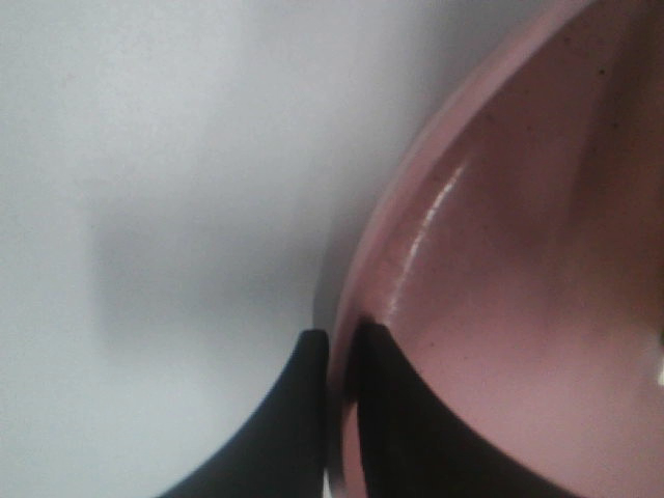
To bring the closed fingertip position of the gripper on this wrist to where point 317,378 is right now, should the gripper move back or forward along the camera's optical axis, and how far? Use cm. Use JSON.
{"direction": "back", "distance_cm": 2.7}

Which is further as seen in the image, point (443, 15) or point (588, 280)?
point (588, 280)

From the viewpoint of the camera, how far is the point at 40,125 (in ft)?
0.344

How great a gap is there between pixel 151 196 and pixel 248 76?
0.033m

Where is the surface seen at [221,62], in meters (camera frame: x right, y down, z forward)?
(-0.021, -0.033, 0.101)

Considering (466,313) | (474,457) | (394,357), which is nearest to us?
(474,457)

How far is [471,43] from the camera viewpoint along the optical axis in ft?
0.337

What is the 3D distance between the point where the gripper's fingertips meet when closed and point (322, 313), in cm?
1.3

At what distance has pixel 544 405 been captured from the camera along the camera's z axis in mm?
139

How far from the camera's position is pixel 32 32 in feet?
0.320

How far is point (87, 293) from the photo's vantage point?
0.396 ft

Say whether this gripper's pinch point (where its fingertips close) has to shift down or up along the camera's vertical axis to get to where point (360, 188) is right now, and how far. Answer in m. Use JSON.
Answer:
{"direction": "up", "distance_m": 0.040}

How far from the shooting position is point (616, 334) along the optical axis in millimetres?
134

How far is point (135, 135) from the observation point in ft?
0.349

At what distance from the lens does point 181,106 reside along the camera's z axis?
0.343ft

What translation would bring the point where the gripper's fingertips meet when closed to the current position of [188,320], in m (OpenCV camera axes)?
(-0.035, -0.010, 0.005)

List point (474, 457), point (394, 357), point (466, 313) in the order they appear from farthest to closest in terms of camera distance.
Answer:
point (466, 313), point (394, 357), point (474, 457)

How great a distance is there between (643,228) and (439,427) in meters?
0.081

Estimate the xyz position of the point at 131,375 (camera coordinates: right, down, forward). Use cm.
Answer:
(-5.0, 3.6, 13.1)

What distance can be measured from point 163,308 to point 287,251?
0.033 m

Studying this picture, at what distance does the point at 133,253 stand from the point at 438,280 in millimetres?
70

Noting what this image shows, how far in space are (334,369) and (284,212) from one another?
0.117ft

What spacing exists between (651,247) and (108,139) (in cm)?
12.5

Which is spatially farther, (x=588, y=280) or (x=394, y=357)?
(x=588, y=280)

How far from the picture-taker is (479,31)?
0.102 meters

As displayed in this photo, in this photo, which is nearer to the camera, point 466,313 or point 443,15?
point 443,15

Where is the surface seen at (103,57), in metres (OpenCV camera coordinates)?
(-0.044, -0.033, 0.100)
